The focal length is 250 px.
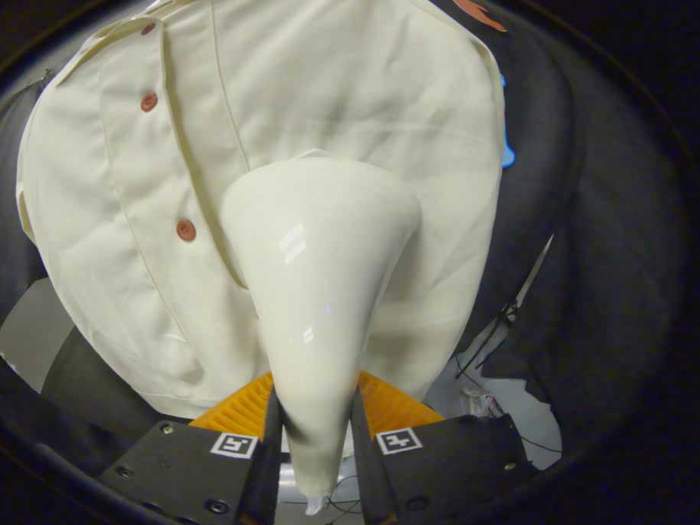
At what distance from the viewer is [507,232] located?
575 millimetres

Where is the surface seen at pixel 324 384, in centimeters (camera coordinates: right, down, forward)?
(-1.0, 6.2, 9.8)

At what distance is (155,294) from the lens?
6.30 inches

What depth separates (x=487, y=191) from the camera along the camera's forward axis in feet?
0.523

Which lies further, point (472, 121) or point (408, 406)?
point (472, 121)

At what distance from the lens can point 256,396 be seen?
10.0 cm

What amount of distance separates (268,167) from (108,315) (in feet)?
0.792

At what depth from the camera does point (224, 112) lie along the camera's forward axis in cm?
10.5

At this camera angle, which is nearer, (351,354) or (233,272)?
(351,354)

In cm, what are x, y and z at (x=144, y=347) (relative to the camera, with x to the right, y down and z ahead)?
(-22.3, 10.8, 19.3)

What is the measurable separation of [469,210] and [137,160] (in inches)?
9.15

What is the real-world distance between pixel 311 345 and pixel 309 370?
0.013 meters

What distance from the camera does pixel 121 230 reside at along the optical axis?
0.128 metres

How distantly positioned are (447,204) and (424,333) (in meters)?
0.123

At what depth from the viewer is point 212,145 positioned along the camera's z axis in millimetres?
116

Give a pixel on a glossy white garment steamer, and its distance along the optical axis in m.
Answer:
[320, 267], 0.106 m

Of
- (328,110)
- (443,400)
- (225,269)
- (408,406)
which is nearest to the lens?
(408,406)

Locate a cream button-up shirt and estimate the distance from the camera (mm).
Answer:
[296,98], 109 mm

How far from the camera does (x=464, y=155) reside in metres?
0.146
